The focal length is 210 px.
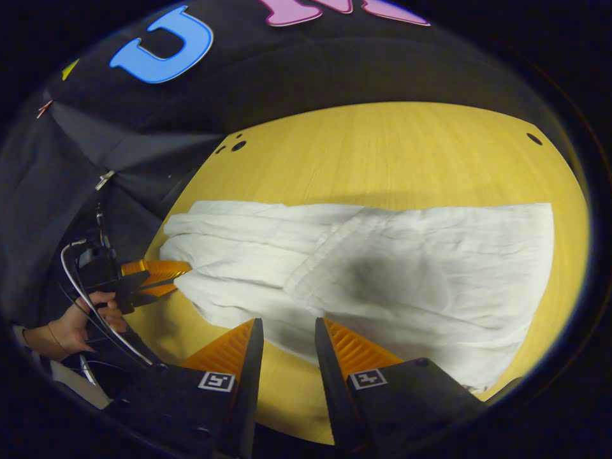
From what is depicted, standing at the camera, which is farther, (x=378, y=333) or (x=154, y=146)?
(x=154, y=146)

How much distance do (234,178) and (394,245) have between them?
436mm

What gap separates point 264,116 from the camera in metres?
0.625

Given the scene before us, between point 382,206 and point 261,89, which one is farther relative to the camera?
point 261,89

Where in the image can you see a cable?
[86,299]

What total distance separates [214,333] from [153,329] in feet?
0.659

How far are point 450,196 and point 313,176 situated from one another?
9.46 inches

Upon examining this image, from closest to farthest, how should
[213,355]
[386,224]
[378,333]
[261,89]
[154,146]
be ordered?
1. [213,355]
2. [378,333]
3. [386,224]
4. [261,89]
5. [154,146]

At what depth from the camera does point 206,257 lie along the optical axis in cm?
31.7

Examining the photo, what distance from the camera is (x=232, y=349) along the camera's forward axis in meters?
0.097

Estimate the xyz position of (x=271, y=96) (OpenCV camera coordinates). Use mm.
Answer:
(-96, -484, 518)

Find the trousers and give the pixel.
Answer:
(386, 274)

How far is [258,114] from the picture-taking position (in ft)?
2.005

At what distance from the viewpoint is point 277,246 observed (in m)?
0.278

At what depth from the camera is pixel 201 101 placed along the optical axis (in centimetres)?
49.5

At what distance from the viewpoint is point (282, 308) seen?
0.221 meters

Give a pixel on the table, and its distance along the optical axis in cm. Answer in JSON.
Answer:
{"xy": [386, 146], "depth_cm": 34.1}

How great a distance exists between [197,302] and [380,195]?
332mm

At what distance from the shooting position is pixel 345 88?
45.8 cm

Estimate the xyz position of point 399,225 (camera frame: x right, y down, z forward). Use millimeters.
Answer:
(107, -5, 216)
